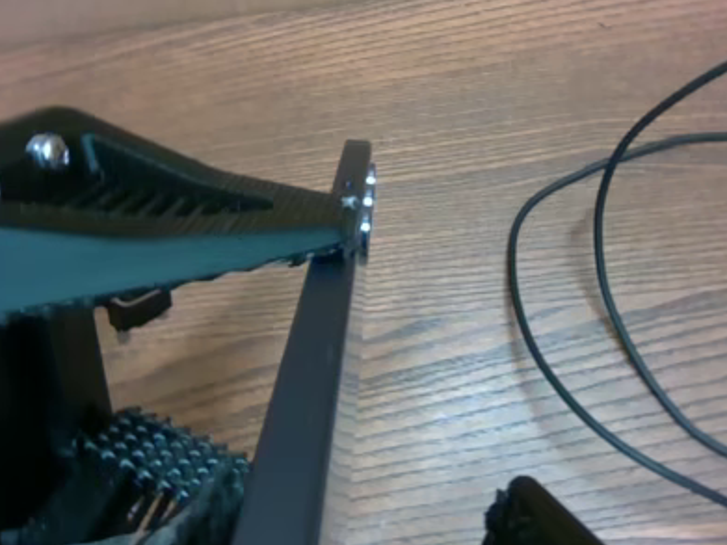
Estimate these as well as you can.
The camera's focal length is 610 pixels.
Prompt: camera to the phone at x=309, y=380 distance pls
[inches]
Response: Looks like 3 in.

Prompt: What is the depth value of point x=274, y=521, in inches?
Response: About 3 in.

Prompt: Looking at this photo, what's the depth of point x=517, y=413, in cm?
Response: 31 cm or so.

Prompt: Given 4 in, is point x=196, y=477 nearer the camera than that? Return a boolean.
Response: False

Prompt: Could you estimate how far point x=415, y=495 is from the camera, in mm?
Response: That's 305 mm.

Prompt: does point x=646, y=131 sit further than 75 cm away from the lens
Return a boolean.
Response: False

